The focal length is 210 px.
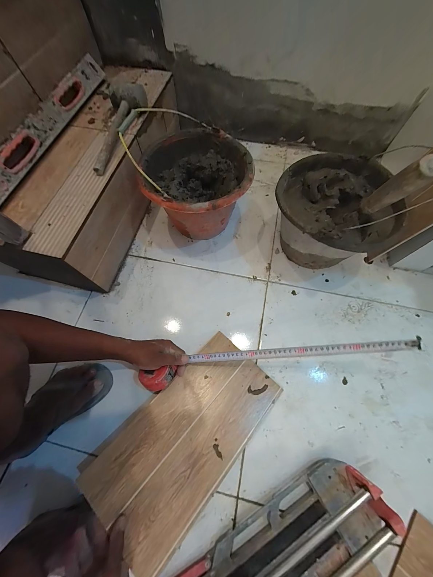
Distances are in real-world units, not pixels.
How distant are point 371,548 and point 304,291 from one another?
0.49 metres

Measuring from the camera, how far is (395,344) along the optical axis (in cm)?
37.9

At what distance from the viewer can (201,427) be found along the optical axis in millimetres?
440

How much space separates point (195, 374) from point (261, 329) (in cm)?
20.6

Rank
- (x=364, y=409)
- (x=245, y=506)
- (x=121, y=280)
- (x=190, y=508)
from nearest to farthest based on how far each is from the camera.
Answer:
1. (x=190, y=508)
2. (x=245, y=506)
3. (x=364, y=409)
4. (x=121, y=280)

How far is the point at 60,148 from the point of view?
1.789ft

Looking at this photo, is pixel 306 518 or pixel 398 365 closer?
pixel 306 518

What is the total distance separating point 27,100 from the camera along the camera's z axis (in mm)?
524

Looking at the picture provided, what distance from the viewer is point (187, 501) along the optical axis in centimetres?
38.3

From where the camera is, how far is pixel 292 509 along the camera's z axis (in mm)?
404

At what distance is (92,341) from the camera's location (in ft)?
1.34

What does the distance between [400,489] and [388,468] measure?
1.47 inches

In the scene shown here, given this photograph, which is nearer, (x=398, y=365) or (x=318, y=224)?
(x=318, y=224)

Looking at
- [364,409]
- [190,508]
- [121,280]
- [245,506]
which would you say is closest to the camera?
[190,508]

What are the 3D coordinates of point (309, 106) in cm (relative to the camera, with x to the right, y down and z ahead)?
(31.6, -61.7, 70.2)

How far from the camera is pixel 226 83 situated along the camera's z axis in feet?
2.29

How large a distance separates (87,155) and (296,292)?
0.66 meters

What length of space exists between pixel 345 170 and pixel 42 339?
2.495ft

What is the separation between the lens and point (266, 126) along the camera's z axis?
0.80 m

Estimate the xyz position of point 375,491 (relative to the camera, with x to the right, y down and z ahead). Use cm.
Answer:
(27.4, 35.1, 35.7)

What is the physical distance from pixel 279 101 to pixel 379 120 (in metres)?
0.34

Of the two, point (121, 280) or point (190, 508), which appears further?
point (121, 280)

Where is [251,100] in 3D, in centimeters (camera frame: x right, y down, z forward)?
(12.4, -67.3, 73.9)
